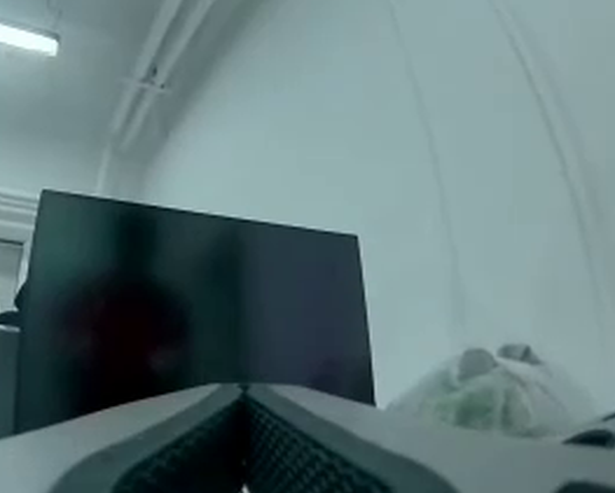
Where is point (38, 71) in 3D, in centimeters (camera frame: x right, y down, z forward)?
(-256.0, -168.7, 250.9)

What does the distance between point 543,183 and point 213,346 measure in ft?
2.361

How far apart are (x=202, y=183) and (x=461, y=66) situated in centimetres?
164.6

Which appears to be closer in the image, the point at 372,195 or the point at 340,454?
the point at 340,454

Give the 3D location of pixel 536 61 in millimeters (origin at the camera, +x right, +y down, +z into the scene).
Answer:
(542, -400, 700)

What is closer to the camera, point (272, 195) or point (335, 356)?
point (335, 356)

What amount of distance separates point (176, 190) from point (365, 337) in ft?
7.107

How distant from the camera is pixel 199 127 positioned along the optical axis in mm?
2285

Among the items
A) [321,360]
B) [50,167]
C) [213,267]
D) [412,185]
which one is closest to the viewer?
[213,267]

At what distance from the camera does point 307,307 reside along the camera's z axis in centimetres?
65.9

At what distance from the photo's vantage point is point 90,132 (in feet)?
10.990

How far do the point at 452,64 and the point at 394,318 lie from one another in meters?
0.698

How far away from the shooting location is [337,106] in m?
1.216

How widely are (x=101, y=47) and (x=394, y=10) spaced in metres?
2.786

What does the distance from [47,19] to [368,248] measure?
3180 mm

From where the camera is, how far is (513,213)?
0.741m

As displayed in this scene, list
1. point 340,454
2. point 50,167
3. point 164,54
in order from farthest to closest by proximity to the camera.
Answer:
1. point 50,167
2. point 164,54
3. point 340,454

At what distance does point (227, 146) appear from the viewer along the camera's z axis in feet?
6.172

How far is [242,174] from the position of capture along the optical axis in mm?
1714

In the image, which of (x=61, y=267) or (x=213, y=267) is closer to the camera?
(x=61, y=267)

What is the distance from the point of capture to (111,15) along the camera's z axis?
7.309ft

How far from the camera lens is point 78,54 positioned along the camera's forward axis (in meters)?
2.498

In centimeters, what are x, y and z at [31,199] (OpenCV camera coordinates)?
(-264.5, -40.5, 272.5)
